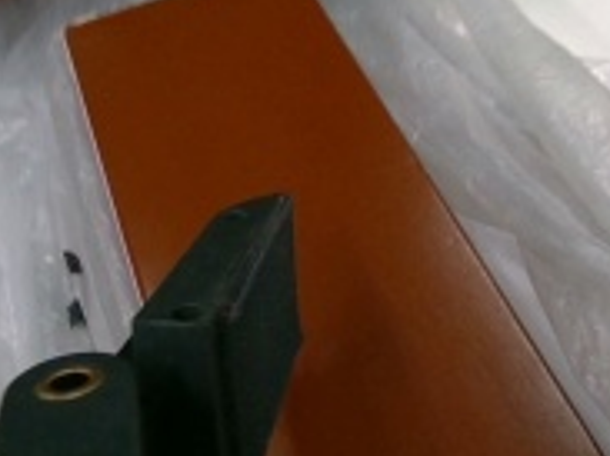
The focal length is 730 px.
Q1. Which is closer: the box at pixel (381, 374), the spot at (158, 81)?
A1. box at pixel (381, 374)

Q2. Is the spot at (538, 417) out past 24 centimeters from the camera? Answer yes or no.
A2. No.

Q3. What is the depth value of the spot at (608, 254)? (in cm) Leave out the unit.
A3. 16.6

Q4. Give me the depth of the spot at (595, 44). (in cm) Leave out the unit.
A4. 20.5

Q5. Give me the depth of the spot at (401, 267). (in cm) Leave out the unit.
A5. 13.1

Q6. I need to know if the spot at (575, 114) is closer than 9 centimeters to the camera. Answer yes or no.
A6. No.

